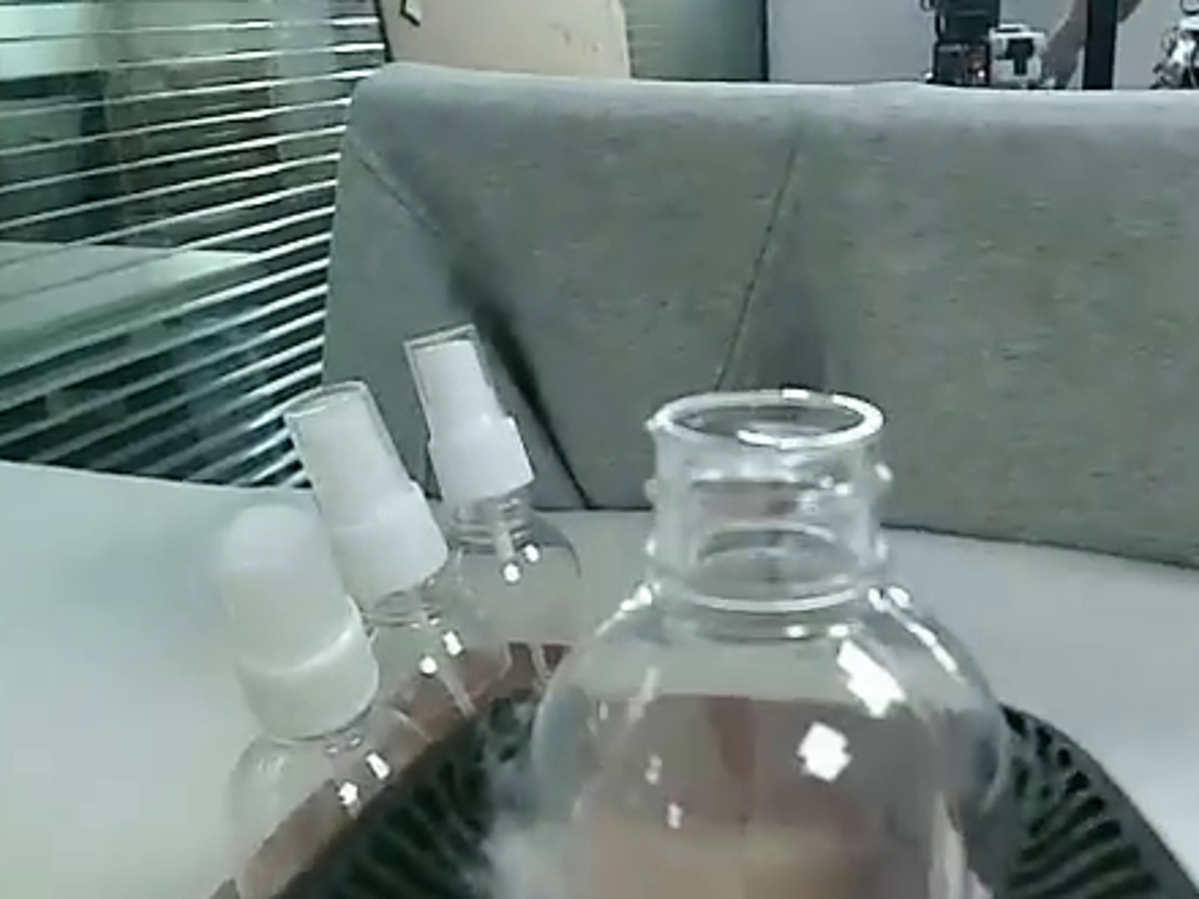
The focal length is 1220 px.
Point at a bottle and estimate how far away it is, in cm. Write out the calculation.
Pixel: (769, 753)
Edge pixels: (530, 784), (1004, 784)
Span in the image = 1004 − 530 = 474 px
Physical span ≈ 4.0 cm
Distance from the camera = focal length × physical span ÷ span in the image = 1220 × 4.0 ÷ 474 = 10.3 cm
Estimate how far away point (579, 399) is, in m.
0.578
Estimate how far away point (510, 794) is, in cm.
10.7
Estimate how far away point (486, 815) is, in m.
0.106
